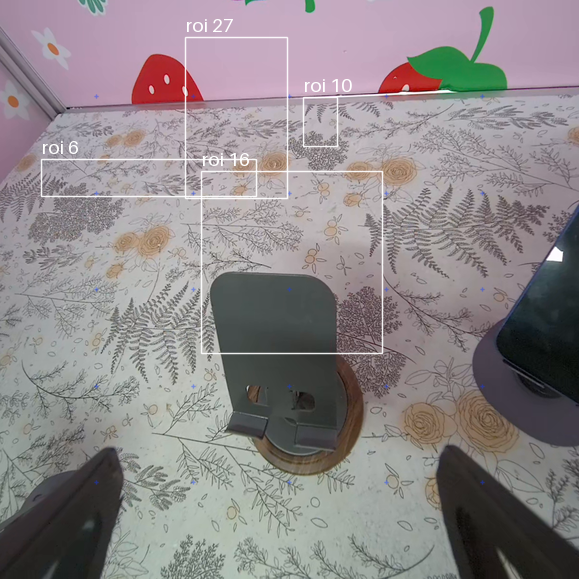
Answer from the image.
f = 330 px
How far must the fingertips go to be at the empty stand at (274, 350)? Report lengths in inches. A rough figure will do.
3 in
